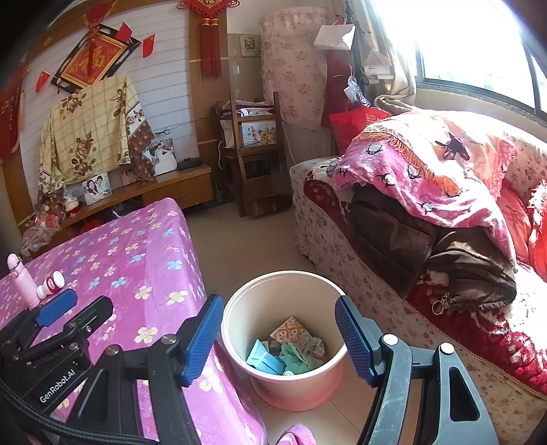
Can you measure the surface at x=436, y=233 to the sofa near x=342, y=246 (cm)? about 33.5 cm
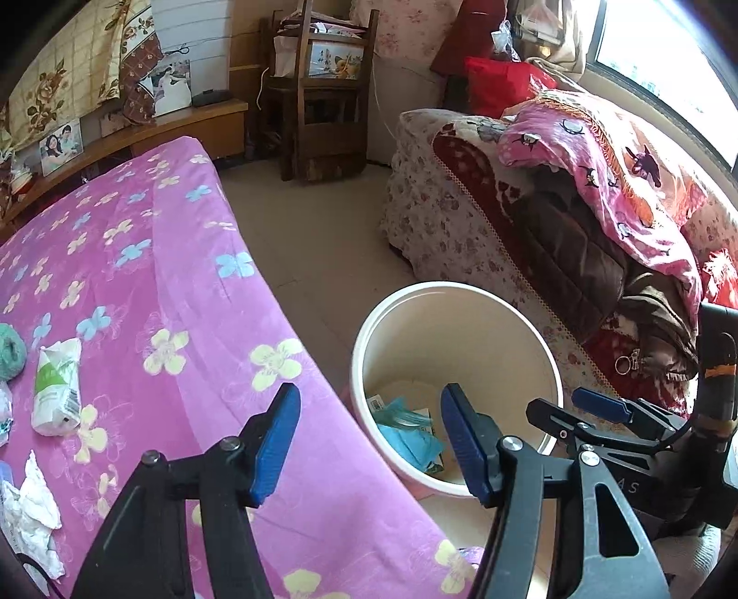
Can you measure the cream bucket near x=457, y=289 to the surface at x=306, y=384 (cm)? about 26.0 cm
